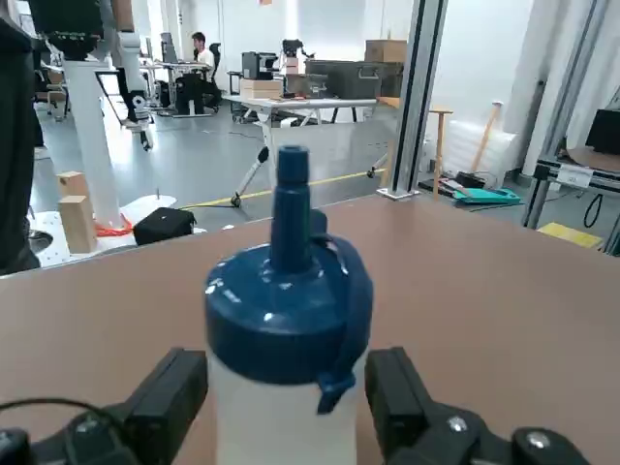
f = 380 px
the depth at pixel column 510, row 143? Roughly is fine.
about 10 feet
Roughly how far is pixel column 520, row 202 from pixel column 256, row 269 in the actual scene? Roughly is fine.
about 10 feet
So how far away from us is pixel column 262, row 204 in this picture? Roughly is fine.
about 9 feet
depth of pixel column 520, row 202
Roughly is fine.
about 9 feet
